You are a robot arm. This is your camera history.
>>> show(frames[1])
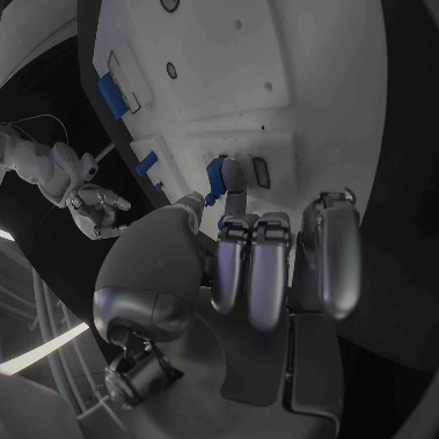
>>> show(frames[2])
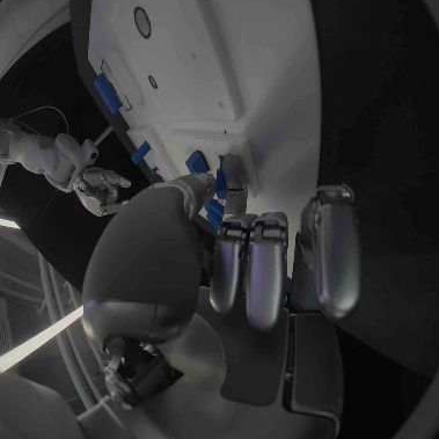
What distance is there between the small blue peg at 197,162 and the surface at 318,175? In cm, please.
Just about 11.4 centimetres.
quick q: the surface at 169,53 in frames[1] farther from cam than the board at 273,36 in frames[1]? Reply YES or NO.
YES
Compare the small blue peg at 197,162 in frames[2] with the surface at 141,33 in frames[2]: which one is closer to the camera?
The surface at 141,33 in frames[2] is nearer.
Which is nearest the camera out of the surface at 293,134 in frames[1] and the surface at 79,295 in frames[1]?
That's the surface at 293,134 in frames[1].
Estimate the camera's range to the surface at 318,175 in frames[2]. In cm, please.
9.4 centimetres.
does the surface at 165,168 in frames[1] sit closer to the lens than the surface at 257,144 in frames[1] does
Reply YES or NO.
NO
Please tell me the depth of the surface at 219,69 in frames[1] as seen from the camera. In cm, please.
Looks like 8.1 centimetres.
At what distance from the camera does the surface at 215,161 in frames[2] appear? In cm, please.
15.5 centimetres, roughly.
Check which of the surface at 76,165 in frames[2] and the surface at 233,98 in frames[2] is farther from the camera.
The farther one is the surface at 76,165 in frames[2].
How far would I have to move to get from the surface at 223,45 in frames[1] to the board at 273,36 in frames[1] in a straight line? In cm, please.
The distance is about 3.2 centimetres.
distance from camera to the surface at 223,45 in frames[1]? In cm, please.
6.8 centimetres from the camera.
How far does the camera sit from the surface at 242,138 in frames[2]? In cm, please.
It's 11.2 centimetres away.
